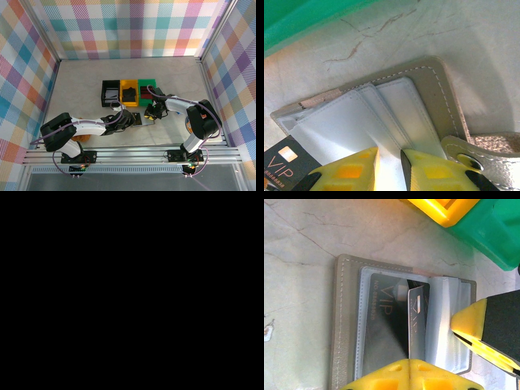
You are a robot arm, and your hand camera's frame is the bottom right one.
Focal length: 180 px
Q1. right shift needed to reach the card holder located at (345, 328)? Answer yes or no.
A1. no

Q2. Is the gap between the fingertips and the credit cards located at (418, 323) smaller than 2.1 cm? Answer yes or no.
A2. no

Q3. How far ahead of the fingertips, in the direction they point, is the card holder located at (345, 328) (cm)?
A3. Around 2.2 cm to go.

